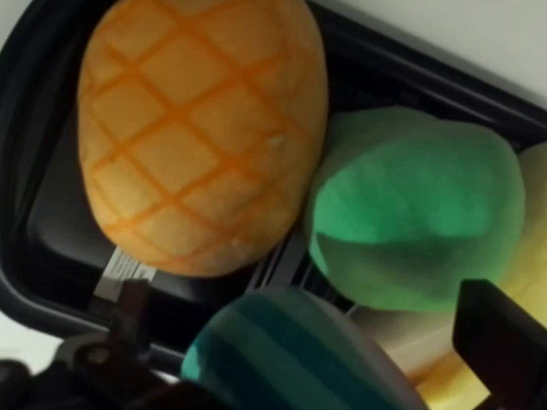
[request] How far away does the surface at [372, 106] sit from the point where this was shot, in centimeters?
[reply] 23.0
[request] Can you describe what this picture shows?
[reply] A close-up view of a black tray holding soft, rounded objects, including an orange one with a crisscross pattern, a green one and a striped teal one, with dark gripper parts at the lower edges.
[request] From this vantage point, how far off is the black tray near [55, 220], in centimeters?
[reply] 22.4
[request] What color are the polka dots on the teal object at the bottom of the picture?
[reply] The teal object has stripes rather than polka dots.
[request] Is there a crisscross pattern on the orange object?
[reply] Yes, it has crisscrossing lines.
